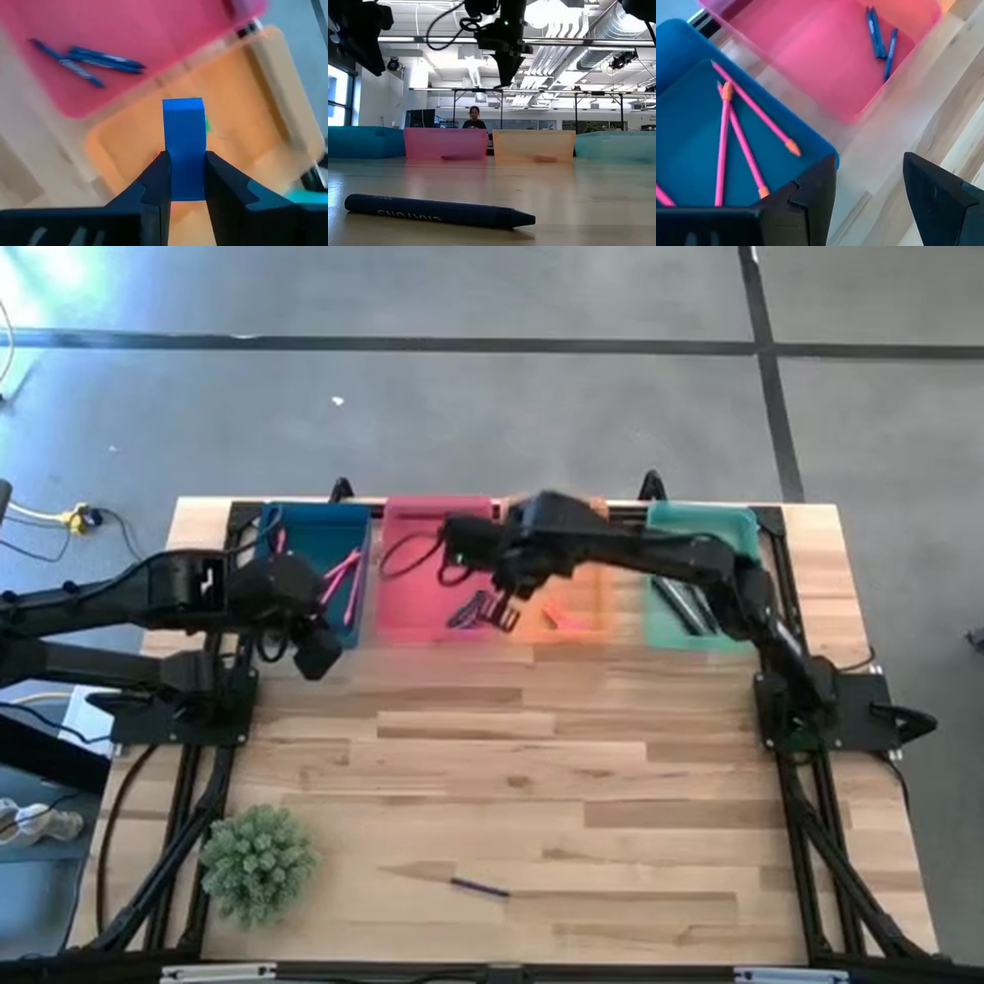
Input: How far are the fingers' ends from the dark blue bin at pixel column 674, row 147?
Output: 28.8 cm.
